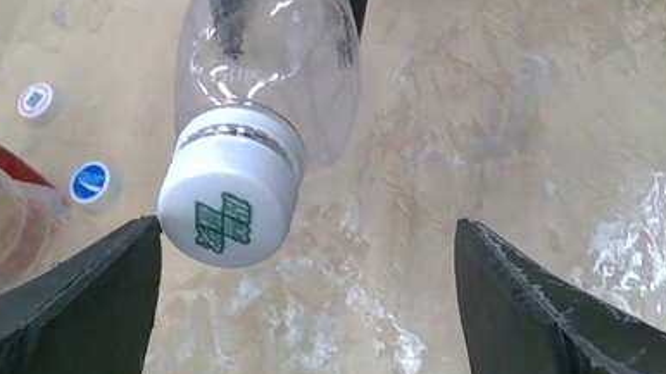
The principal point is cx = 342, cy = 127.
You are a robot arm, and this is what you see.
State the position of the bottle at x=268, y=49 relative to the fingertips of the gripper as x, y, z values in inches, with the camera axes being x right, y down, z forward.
(-0.4, -1.8, 1.1)

